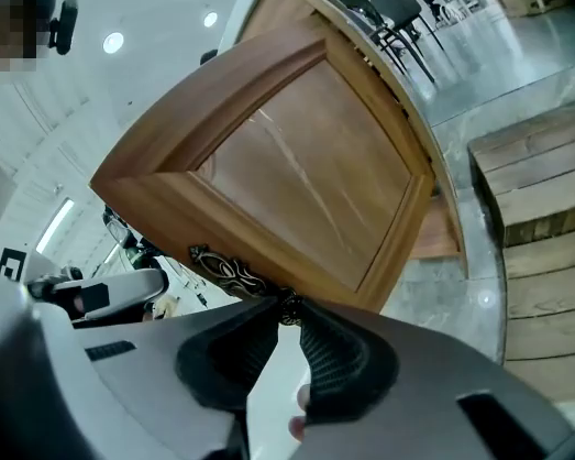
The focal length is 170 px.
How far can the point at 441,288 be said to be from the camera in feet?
1.275

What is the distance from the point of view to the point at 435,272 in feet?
1.404

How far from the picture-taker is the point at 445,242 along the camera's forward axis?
0.349 m

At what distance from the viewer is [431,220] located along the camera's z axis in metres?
0.409

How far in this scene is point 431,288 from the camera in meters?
0.413

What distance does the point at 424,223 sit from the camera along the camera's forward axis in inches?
16.77

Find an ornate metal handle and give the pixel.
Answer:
[233,270]
